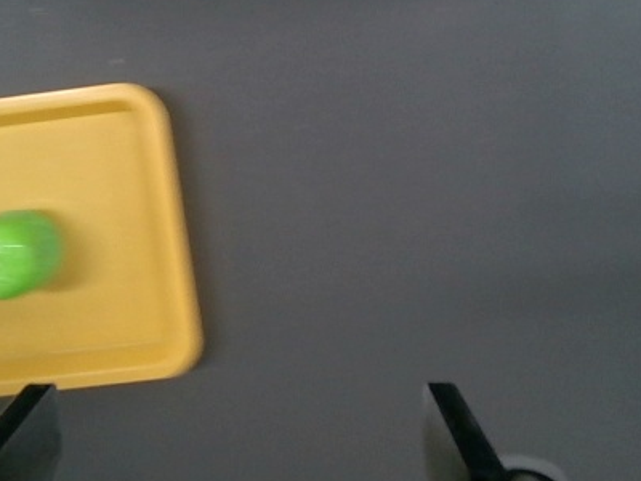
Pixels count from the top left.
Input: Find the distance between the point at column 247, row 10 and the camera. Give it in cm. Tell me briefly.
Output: The point at column 247, row 10 sits about 51.4 cm away.
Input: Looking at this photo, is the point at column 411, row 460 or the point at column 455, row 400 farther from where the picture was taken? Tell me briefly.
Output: That would be the point at column 411, row 460.
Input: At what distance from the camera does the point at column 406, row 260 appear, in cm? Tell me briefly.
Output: Estimated at 57.7 cm.
